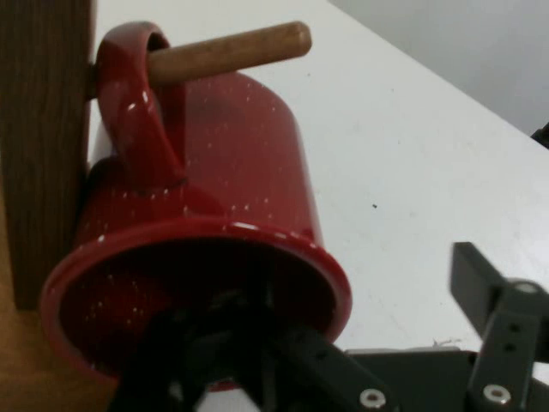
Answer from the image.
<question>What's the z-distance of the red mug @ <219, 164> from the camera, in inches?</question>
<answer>6.3</answer>
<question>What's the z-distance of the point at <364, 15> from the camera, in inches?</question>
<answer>36.0</answer>
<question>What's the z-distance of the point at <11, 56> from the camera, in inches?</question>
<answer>5.0</answer>
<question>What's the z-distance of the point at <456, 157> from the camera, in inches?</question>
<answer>16.7</answer>
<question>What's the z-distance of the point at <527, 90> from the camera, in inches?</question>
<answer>35.0</answer>
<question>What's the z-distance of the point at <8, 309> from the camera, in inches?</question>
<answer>8.8</answer>
